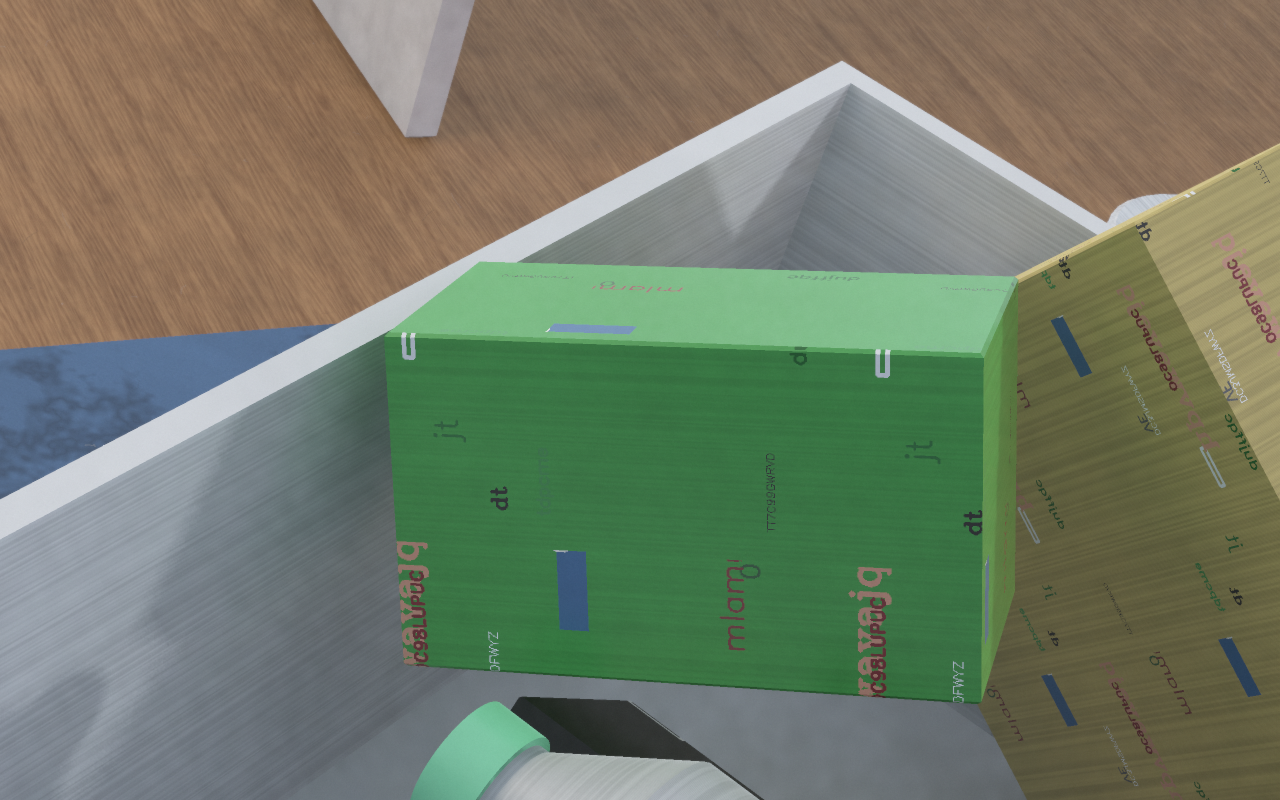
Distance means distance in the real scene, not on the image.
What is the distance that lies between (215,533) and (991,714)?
0.233m

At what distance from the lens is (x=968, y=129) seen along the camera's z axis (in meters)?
2.510

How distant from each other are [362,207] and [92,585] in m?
1.595

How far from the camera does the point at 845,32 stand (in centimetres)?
259.6

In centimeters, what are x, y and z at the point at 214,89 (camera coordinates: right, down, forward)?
(-36.0, -26.3, 218.5)

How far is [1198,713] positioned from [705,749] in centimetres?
18.3

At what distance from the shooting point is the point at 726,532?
54.1cm

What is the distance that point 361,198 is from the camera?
6.956ft

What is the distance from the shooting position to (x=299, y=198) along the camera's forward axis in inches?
82.48

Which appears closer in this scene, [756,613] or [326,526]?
[756,613]

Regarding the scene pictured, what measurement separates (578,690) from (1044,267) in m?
0.233

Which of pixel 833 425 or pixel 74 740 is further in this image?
pixel 74 740

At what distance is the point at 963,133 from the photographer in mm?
2501

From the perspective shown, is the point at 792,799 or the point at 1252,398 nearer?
the point at 1252,398

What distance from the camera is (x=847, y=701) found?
2.565 feet

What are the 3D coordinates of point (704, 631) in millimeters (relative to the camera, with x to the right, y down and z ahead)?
(14, 49, 548)

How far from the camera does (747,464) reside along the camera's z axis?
0.535 meters

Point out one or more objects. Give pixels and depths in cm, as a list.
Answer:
- box (709,476): 53.8 cm
